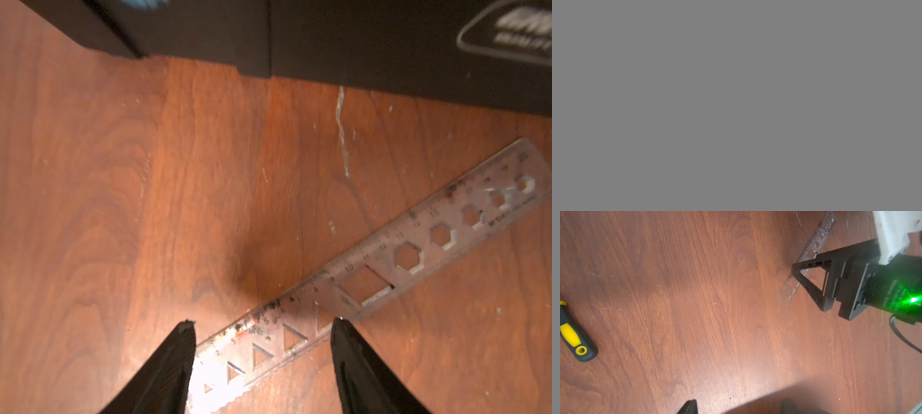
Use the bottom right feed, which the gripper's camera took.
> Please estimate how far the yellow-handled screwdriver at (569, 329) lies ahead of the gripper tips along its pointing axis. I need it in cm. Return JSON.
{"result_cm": 6.8}
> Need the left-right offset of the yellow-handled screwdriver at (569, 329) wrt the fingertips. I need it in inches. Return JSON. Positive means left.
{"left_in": 6.7}
